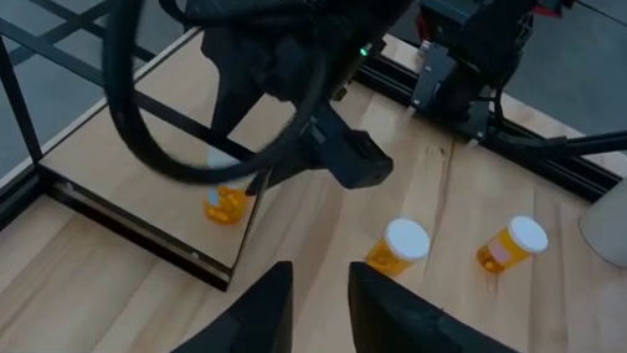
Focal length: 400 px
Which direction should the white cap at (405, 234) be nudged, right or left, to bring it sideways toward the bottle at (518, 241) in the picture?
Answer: Right.
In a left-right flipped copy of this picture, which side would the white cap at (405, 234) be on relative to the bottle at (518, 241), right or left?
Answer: Right.
